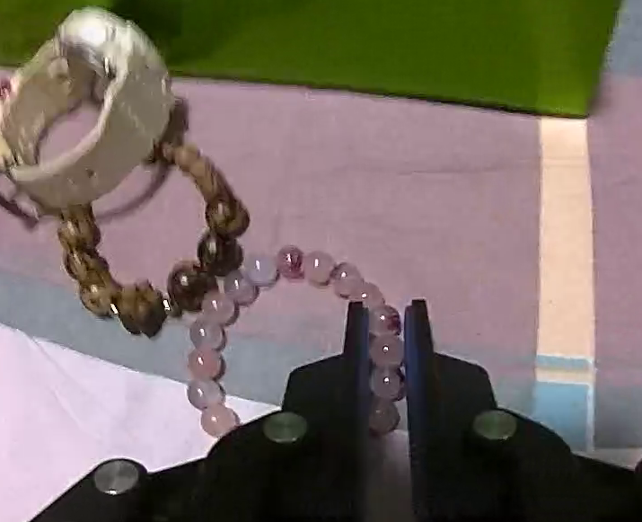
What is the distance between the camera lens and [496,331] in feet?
0.429

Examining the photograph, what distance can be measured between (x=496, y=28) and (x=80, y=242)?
0.131m

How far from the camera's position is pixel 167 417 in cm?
13.0

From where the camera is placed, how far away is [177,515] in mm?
72

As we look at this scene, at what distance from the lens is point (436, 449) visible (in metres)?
0.079

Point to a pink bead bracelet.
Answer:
[217, 314]

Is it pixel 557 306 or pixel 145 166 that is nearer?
pixel 557 306

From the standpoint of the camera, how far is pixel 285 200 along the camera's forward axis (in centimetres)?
15.5

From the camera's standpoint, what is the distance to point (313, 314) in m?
0.139

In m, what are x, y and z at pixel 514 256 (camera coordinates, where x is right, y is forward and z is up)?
(0.051, 0.139, 0.000)

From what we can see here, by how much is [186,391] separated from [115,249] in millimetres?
48

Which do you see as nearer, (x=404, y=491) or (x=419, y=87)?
(x=404, y=491)

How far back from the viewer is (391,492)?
0.116m

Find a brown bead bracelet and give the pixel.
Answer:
(146,269)

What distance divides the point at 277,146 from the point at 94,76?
6.9cm

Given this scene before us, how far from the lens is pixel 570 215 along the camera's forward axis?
14.2 centimetres

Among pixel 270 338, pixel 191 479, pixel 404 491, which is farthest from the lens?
pixel 270 338

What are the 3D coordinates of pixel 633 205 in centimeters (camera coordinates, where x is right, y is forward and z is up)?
(8.9, 14.0, 1.4)

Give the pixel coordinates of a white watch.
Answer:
(92, 109)

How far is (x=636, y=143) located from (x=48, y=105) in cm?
19.8
